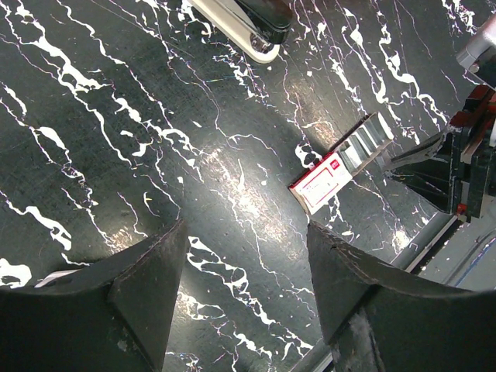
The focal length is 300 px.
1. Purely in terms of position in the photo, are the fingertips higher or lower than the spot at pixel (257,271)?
higher
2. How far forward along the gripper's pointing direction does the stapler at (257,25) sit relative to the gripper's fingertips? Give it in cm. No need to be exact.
21
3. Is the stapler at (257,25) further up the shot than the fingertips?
yes
